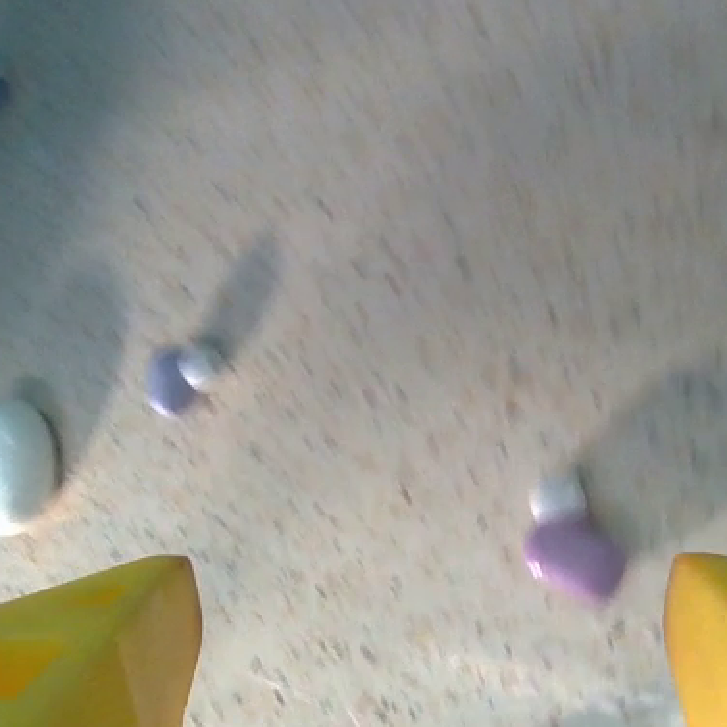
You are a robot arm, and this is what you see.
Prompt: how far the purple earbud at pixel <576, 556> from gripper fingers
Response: 68mm

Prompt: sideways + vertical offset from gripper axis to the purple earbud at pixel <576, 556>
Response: right by 30mm; down by 39mm

